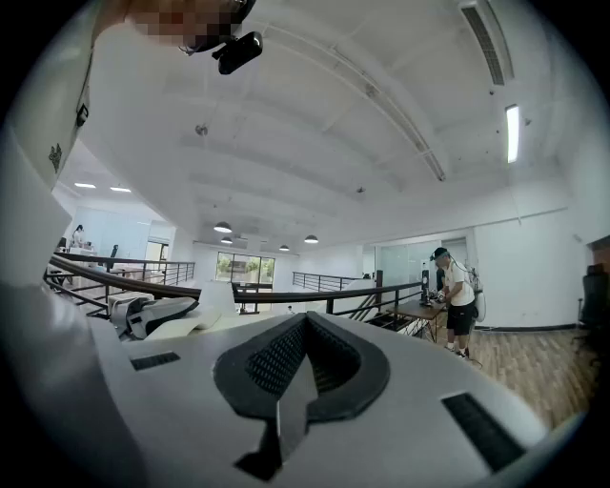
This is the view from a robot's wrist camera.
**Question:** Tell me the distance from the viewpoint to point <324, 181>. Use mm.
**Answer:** 4000 mm

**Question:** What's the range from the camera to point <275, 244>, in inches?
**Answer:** 296.0 in

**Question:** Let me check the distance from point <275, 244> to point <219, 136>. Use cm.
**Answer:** 564.6 cm

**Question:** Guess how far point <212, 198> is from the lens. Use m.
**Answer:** 4.830 m

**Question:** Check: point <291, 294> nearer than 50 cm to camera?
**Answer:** no

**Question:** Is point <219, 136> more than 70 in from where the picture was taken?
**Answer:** yes

